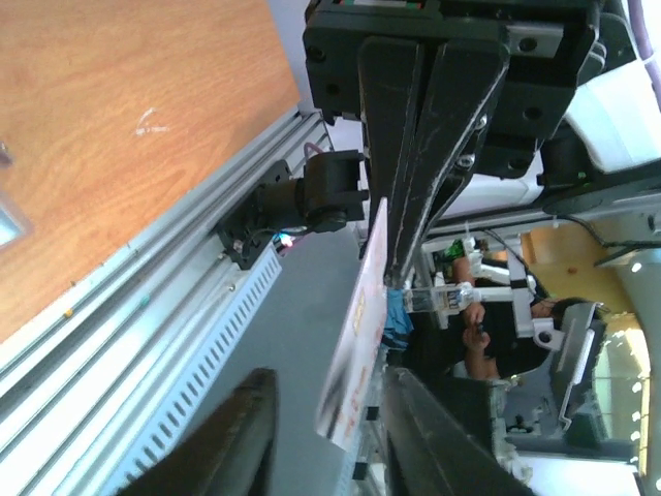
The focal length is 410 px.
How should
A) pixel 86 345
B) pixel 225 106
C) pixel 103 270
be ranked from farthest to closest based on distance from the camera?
pixel 225 106 → pixel 103 270 → pixel 86 345

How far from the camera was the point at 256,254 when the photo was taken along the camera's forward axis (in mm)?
506

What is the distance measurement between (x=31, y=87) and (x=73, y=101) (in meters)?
0.031

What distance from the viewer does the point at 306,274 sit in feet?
2.094

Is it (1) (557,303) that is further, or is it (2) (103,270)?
(1) (557,303)

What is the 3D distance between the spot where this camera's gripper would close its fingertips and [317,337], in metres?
0.561

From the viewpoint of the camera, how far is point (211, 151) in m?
0.467

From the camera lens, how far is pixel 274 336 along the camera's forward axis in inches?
20.94

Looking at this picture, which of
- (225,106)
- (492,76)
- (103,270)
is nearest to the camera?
(492,76)

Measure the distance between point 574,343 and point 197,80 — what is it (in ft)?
2.191

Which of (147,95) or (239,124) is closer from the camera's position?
(147,95)

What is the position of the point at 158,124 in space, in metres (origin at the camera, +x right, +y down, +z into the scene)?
(-0.166, -0.119, 0.397)

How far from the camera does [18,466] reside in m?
0.254

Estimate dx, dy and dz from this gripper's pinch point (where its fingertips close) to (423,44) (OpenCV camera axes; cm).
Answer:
(3.1, -10.0, 3.7)

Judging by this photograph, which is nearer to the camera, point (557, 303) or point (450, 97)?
point (450, 97)

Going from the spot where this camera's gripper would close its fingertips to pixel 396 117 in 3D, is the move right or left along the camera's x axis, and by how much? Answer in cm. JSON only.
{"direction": "right", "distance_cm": 2.1}

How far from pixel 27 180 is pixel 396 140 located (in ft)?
0.907

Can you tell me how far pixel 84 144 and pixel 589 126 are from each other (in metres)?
0.402

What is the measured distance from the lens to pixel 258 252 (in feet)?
1.679

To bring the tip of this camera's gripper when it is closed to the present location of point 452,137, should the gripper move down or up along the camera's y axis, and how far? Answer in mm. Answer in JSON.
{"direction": "up", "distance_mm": 66}

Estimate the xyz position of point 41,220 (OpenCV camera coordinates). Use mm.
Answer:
(-203, -17, 285)

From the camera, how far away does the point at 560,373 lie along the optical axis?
2.322 ft

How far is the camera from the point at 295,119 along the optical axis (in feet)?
2.224

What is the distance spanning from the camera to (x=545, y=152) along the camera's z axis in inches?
16.82

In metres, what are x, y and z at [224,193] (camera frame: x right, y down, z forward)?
(-0.123, -0.061, 0.484)

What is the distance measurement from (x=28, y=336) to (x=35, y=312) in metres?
0.016

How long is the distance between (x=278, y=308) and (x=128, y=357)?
239mm
